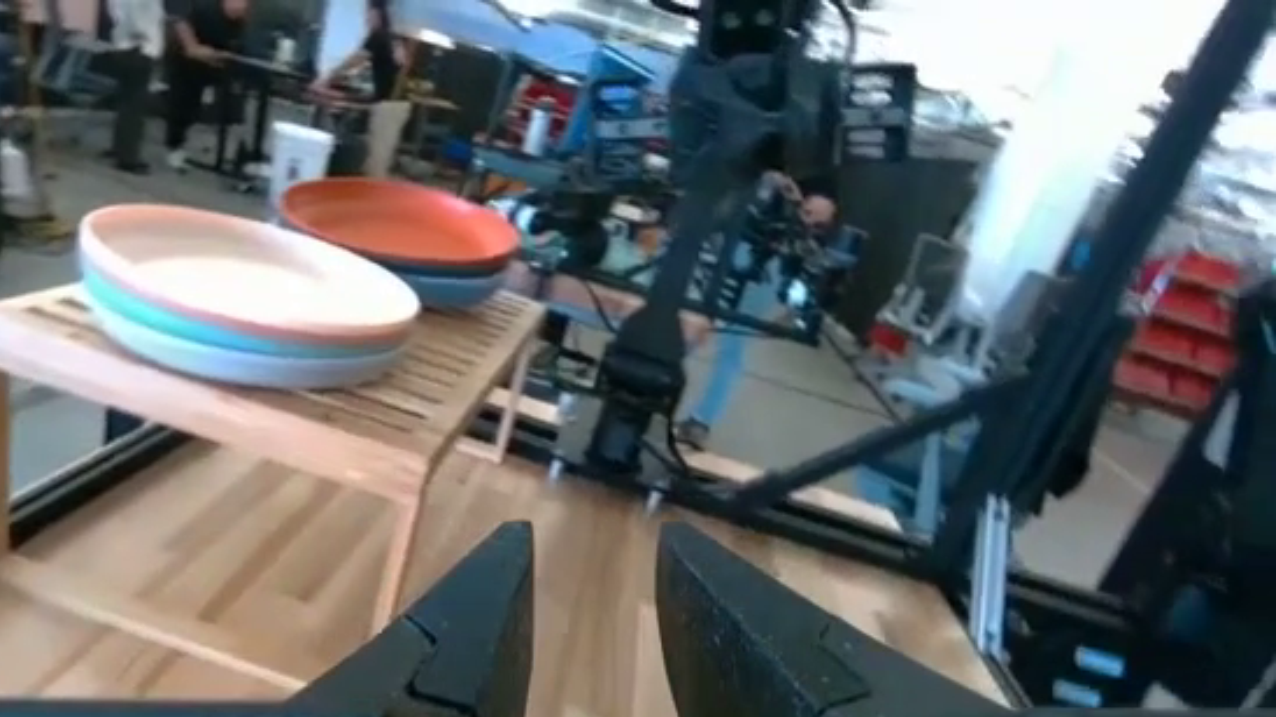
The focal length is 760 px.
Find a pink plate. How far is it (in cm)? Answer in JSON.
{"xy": [247, 278], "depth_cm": 46.1}
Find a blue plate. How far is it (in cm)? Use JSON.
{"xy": [129, 306], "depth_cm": 36.1}
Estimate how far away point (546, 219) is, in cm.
176.3
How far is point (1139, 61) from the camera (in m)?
3.898
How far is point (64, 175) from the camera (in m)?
4.285
